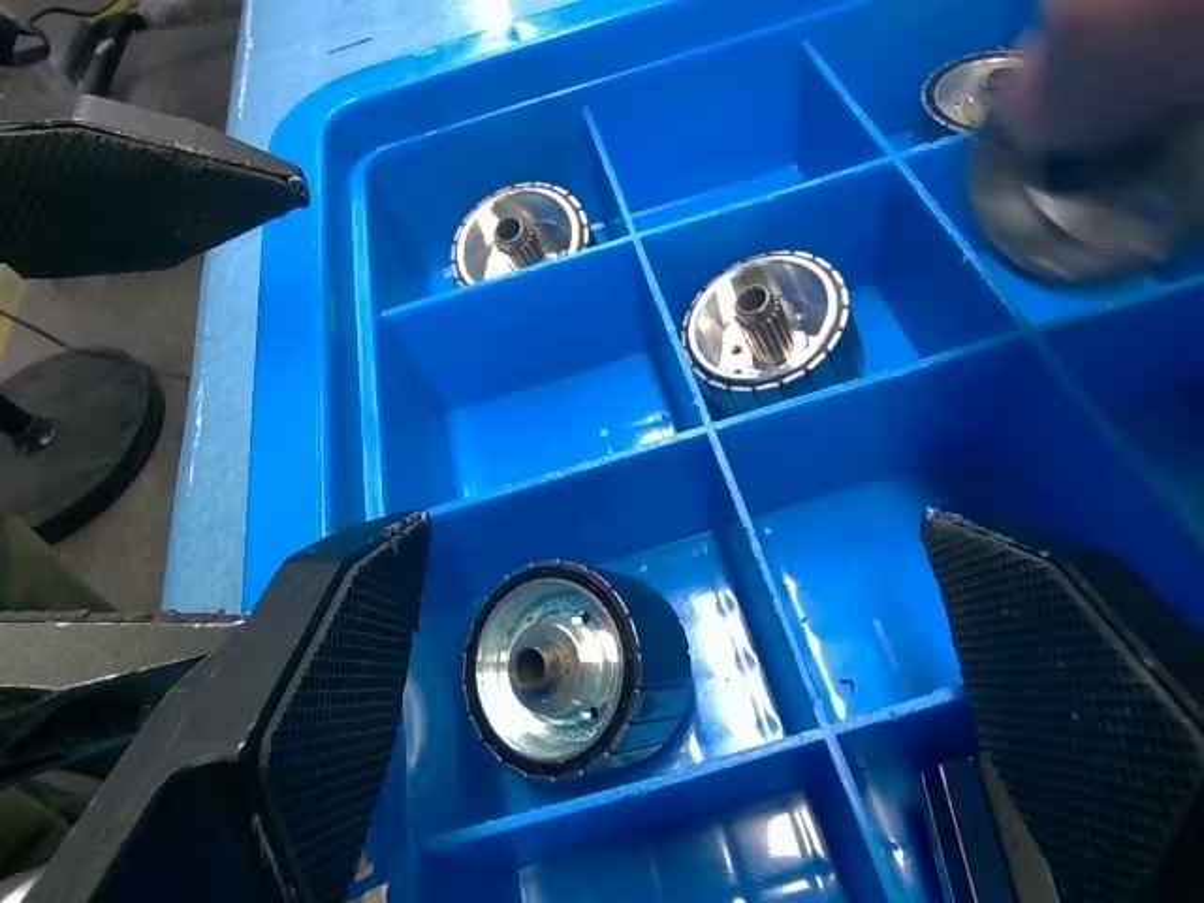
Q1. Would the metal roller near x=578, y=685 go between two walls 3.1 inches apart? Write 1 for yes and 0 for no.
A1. 1

